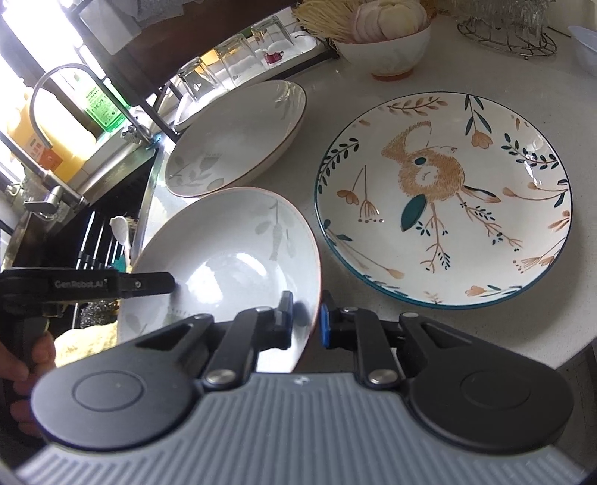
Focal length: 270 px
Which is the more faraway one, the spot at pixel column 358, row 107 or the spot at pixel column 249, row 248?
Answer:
The spot at pixel column 358, row 107
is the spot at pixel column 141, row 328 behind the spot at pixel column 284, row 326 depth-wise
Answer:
Yes
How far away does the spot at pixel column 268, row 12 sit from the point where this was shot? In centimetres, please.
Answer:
34.1 cm
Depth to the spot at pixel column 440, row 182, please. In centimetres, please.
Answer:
18.3 cm
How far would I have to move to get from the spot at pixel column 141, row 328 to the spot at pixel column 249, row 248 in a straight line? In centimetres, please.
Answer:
10.6 cm
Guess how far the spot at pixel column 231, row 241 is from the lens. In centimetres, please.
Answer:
19.6 cm
